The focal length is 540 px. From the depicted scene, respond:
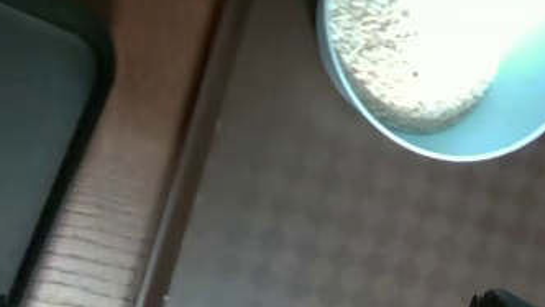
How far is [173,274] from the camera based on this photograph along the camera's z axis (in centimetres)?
24.2

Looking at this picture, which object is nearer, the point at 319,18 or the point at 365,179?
the point at 319,18

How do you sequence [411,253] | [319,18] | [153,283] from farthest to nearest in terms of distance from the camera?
[411,253], [153,283], [319,18]

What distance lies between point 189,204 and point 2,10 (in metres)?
0.115

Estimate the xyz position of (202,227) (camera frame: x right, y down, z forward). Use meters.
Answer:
(-0.032, 0.034, 0.244)

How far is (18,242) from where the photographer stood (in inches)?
8.88

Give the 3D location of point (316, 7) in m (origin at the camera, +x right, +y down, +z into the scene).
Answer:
(0.020, -0.068, 0.246)

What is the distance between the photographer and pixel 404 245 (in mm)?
268

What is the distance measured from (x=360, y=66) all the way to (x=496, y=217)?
115mm

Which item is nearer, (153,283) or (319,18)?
(319,18)

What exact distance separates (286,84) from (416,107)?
0.058 meters

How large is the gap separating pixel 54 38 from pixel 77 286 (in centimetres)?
10.9

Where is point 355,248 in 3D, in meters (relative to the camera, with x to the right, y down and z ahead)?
(0.039, 0.046, 0.262)

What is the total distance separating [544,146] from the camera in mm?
281

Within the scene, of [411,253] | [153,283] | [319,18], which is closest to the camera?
[319,18]

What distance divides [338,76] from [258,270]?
0.101 metres

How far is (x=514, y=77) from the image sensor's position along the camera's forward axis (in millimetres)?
250

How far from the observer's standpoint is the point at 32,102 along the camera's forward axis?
22.1cm

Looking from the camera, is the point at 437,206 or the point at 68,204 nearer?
the point at 68,204

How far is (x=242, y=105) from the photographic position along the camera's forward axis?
24.3cm

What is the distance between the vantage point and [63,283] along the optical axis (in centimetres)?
23.3

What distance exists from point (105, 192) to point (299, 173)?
89 millimetres

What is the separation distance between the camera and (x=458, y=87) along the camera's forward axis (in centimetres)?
25.0
